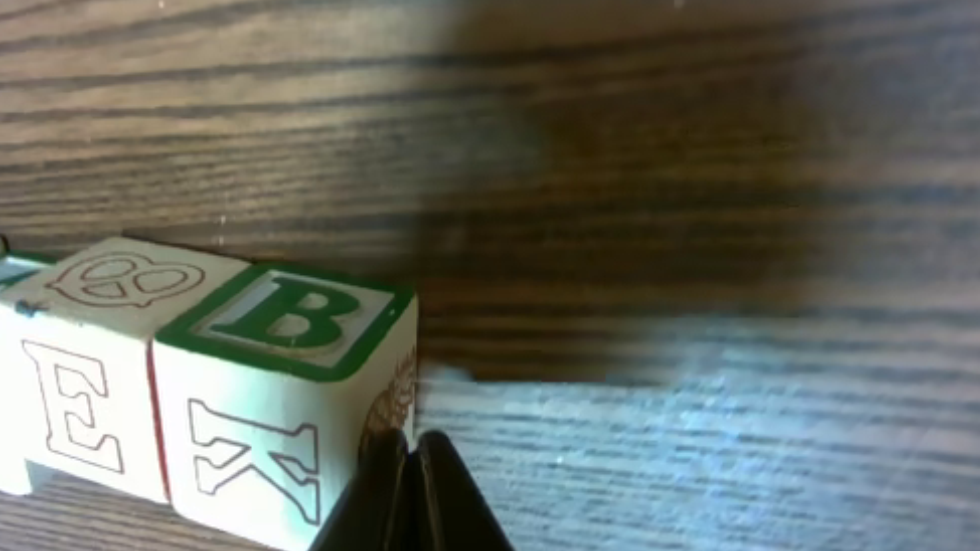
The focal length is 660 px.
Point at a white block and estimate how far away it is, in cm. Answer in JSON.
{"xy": [284, 360], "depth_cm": 8.7}
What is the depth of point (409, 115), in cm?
9.7
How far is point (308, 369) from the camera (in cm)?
8.5
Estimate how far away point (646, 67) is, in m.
0.084
